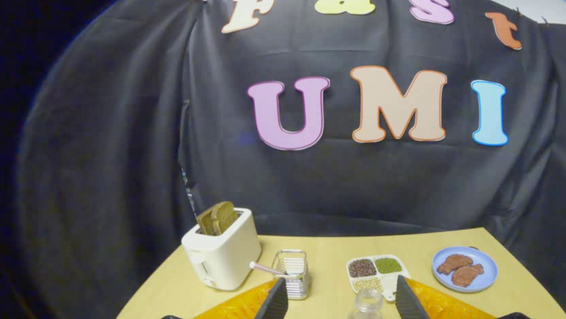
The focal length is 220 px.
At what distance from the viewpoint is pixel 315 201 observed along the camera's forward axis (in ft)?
2.562

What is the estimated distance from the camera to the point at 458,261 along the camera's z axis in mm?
359

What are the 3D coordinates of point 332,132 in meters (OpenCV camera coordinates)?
(0.160, -0.104, 0.733)

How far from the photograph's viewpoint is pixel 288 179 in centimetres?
79.7

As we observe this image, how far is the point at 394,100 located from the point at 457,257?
1.939 feet

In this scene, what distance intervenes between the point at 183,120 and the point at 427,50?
0.956m

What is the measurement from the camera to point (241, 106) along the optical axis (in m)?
0.802

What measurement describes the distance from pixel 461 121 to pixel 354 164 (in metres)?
0.435

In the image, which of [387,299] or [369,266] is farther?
[369,266]

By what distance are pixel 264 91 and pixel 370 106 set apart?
370 millimetres

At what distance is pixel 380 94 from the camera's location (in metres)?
0.670

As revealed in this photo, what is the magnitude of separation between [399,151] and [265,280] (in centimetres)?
61.3

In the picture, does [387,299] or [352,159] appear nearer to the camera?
[387,299]

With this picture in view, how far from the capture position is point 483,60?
518mm

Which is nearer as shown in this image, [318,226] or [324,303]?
[324,303]

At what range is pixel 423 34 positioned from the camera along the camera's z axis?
0.586 m

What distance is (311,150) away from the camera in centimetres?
76.2

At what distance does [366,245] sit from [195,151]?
0.742 meters

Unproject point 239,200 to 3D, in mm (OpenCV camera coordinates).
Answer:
(-177, 174, 854)

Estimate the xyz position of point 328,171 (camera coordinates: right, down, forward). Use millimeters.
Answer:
(155, 48, 756)

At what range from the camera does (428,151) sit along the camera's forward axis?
650mm
